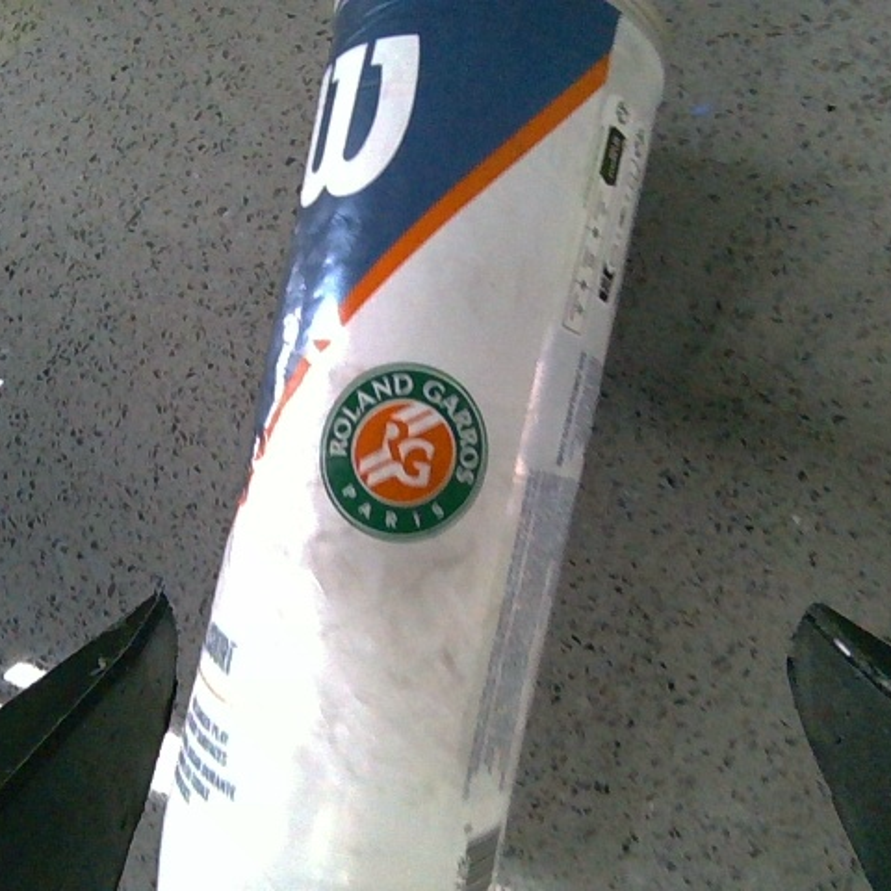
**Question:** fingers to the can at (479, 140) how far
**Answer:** The gap is 82 millimetres.

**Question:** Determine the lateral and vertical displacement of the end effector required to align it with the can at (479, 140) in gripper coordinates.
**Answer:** Move 4 millimetres to the right and 53 millimetres up.

